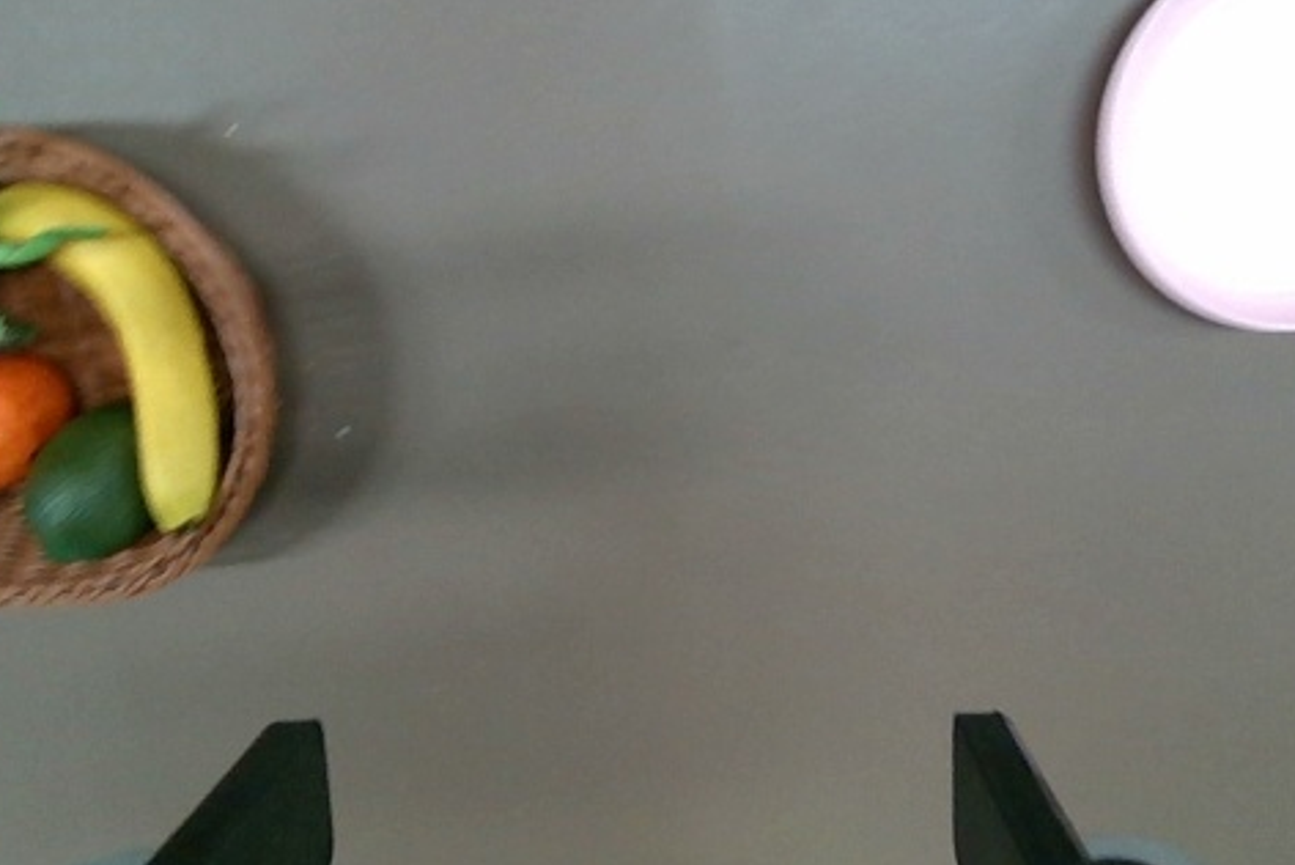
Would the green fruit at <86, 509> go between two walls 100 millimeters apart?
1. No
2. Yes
2
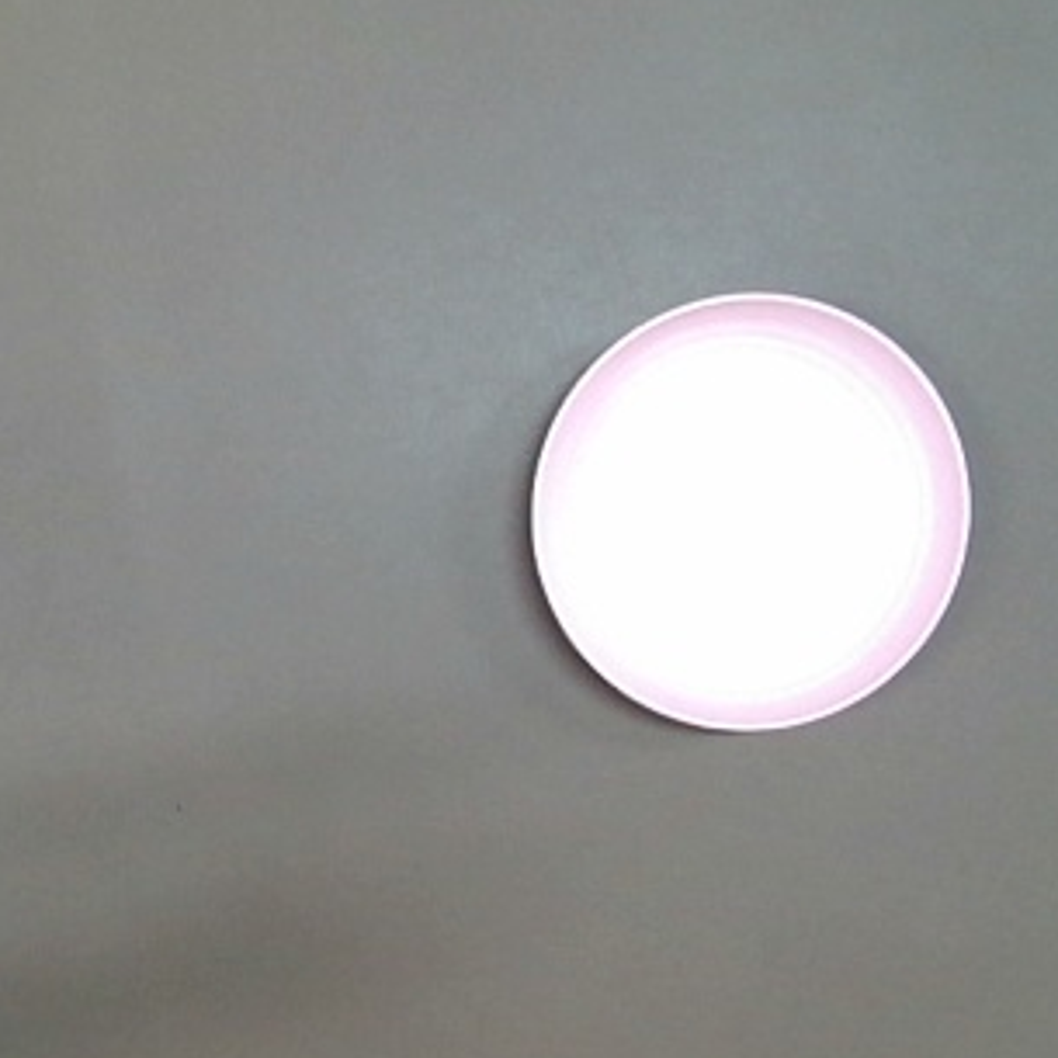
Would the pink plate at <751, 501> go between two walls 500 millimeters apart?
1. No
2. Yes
2
